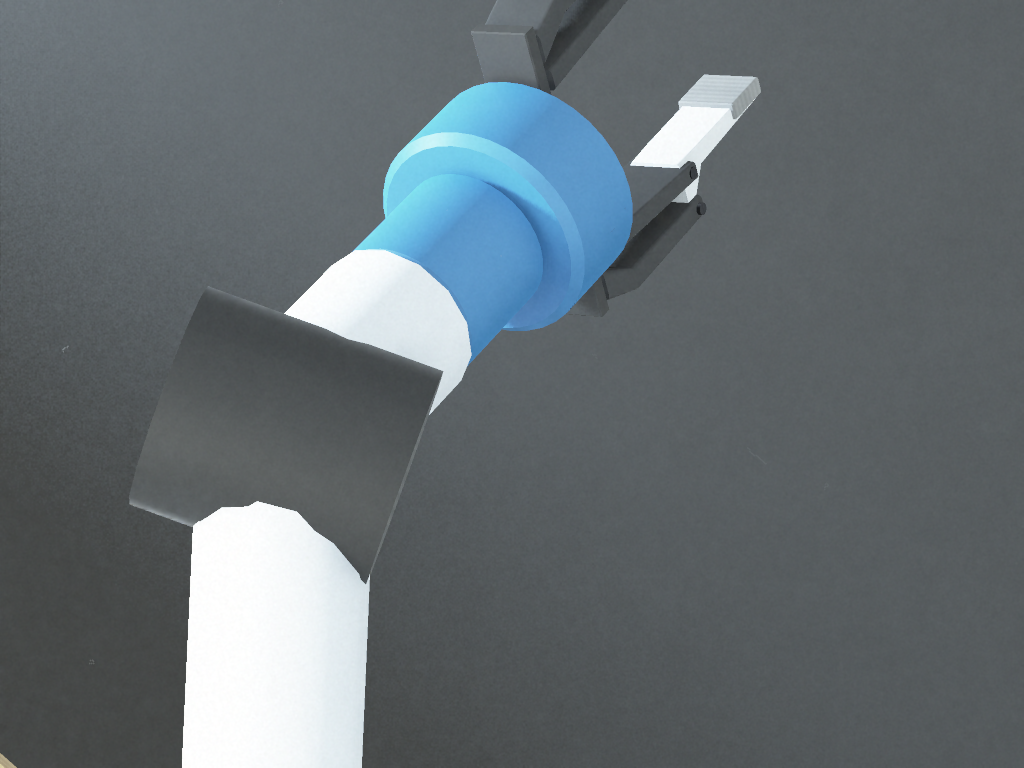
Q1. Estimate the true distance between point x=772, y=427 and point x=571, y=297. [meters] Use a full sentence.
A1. distance from point x=772, y=427 to point x=571, y=297 is roughly 0.93 m

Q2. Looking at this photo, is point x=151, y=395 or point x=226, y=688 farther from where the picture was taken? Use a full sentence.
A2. Between point x=226, y=688 and point x=151, y=395, the one that lies farther from the camera is point x=151, y=395.

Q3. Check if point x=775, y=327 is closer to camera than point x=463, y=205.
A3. nope

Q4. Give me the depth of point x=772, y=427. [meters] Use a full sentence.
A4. The camera's distance to point x=772, y=427 comes out to 2.50 m.

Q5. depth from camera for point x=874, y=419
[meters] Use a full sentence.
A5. In this image, the depth of point x=874, y=419 is roughly 2.50 m.

